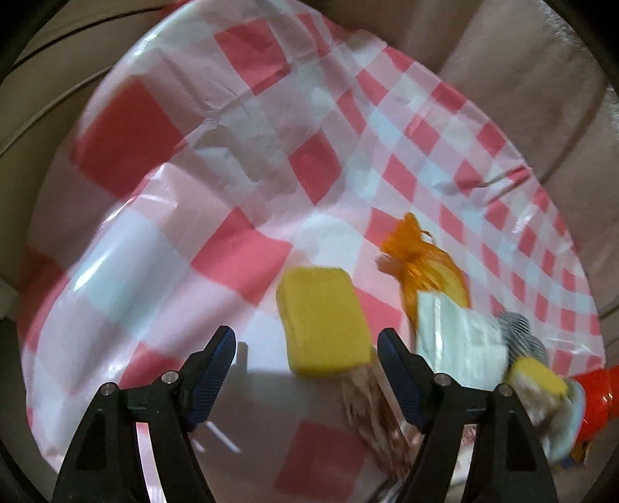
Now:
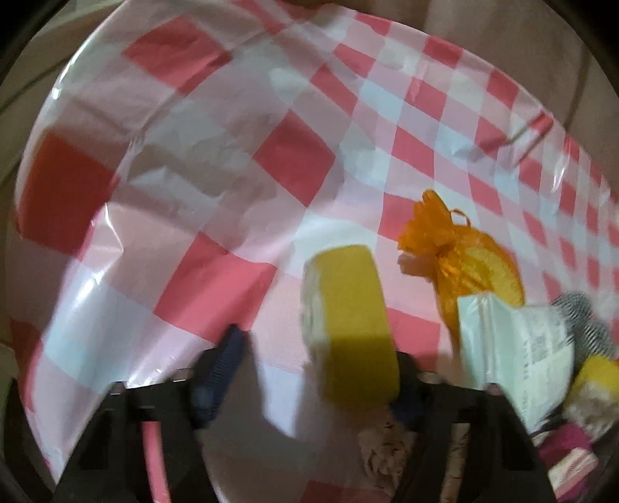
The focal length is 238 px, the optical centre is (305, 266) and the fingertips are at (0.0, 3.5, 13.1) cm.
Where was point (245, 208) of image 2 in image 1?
[272, 196]
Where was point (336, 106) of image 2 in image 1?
[350, 128]
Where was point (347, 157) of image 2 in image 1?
[350, 172]
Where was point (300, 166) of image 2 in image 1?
[317, 172]
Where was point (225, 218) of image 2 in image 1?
[256, 201]
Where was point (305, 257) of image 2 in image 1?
[310, 242]
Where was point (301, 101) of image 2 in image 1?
[329, 120]
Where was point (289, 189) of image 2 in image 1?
[306, 188]
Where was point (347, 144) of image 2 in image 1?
[352, 162]
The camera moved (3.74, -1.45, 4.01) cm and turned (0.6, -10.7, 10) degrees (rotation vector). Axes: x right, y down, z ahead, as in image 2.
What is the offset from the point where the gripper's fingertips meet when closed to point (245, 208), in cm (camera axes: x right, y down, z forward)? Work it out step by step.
Match in image 1: (272, 196)
Lens distortion: small
Without the rotation = (272, 196) rotated by (-0.6, 10.7, -10) degrees = (305, 202)
Parallax in x = 305 − 245 = 60 px
Pixels from centre = 305 − 305 = 0 px
Depth = (focal length × move right − pixels from centre × move ahead) / parallax = (238 × 3.74 − 0 × 4.01) / 60 = (890.12 − 0) / 60 = 890.12 / 60 = 14.8 cm
Right of the camera ≈ -3.9 cm
Down from the camera ≈ -3.8 cm
Offset = (right, down, depth) − fingertips = (-3.9, -3.8, 14.8) − (0.0, 3.5, 13.1) = (-3.9, -7.3, 1.7) cm
Between the fingers? no
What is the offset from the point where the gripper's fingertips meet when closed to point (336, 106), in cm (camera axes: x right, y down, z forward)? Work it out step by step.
Match in image 1: (350, 128)
Lens distortion: large, but it mostly cancels out here
Without the rotation = (350, 128) rotated by (-0.6, 10.7, -10) degrees = (371, 115)
Parallax in x = 371 − 336 = 35 px
Pixels from centre = 371 − 305 = 66 px
Depth = (focal length × move right − pixels from centre × move ahead) / parallax = (238 × 3.74 − 66 × 4.01) / 35 = (890.12 − 264.66) / 35 = 625.46 / 35 = 17.9 cm
Right of the camera ≈ 2.8 cm
Down from the camera ≈ -14.5 cm
Offset = (right, down, depth) − fingertips = (2.8, -14.5, 17.9) − (0.0, 3.5, 13.1) = (2.8, -18.0, 4.8) cm
Between the fingers? no
